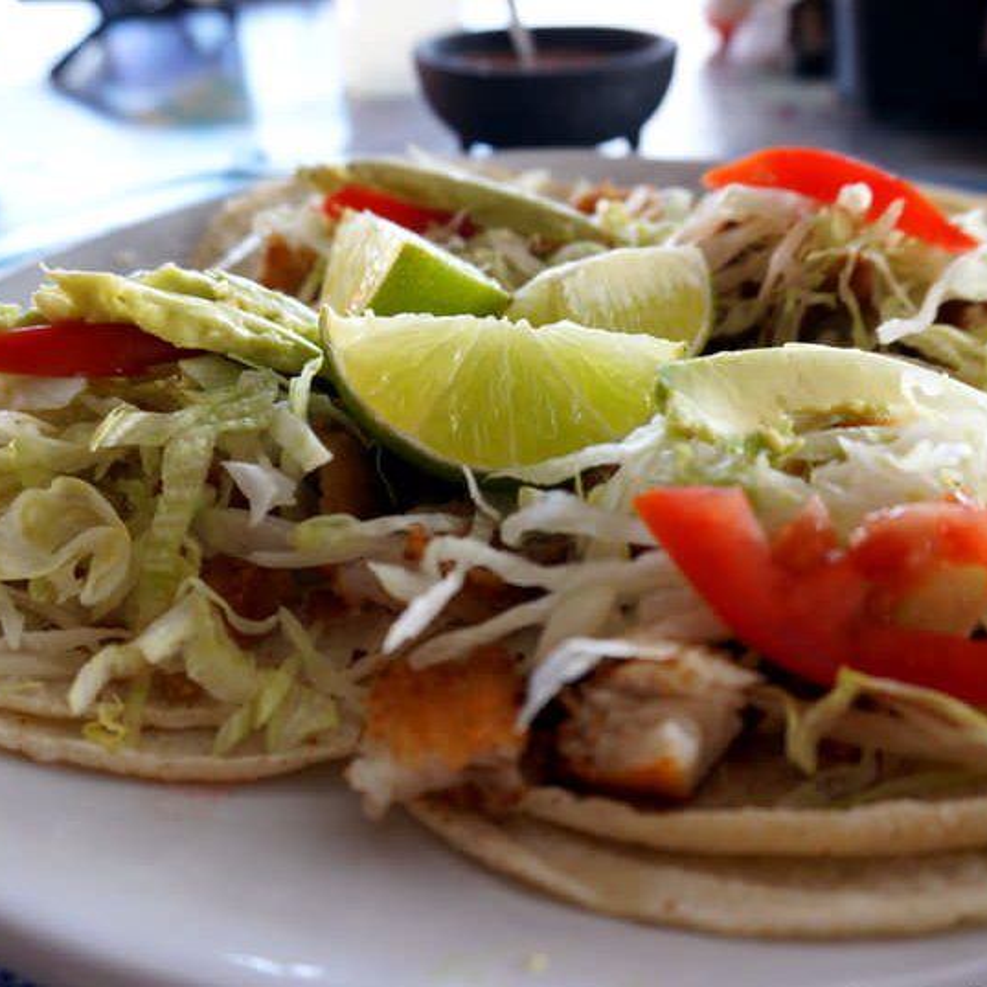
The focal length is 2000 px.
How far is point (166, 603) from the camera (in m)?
0.256
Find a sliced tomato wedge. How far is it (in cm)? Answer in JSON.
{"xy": [905, 559], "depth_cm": 22.8}
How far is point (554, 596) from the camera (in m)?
0.240
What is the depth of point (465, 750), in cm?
22.6
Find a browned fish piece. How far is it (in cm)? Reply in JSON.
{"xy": [653, 723], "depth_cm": 22.6}
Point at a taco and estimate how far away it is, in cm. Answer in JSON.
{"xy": [807, 274], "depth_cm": 32.7}
